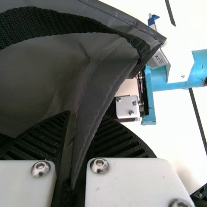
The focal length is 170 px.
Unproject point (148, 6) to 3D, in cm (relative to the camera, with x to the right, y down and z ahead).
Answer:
(12.2, -26.3, 46.0)

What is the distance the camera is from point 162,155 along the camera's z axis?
0.415m

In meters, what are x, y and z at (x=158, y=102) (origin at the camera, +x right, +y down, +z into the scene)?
(0.136, -0.004, 0.428)

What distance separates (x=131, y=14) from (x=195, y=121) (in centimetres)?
34.4

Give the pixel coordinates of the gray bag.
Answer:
[31, 77]

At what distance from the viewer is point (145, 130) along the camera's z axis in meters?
0.397

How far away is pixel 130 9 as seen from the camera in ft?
1.394

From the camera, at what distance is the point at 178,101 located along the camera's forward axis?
0.467 metres

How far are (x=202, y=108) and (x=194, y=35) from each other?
23.7 centimetres

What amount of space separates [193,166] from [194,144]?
0.195 feet

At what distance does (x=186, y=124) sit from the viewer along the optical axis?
18.68 inches

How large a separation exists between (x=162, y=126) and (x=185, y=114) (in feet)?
0.325

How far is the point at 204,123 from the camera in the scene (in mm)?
522

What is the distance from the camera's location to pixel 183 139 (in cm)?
46.1

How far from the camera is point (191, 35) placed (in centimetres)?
54.7
